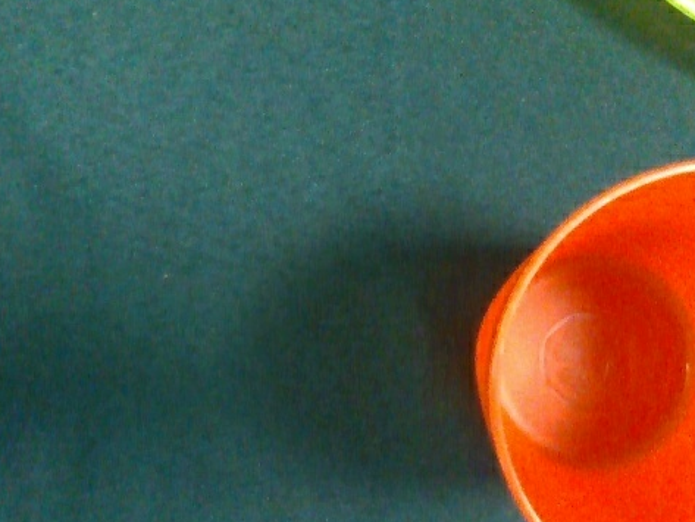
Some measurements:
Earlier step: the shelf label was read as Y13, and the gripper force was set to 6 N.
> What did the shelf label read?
It read Y13
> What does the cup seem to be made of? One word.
Plastic
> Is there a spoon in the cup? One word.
No
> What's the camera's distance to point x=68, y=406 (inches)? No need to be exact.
9
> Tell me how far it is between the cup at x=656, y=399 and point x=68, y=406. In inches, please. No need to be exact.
6
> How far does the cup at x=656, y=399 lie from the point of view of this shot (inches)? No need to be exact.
9
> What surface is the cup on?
It is on a plain, dark teal surface.
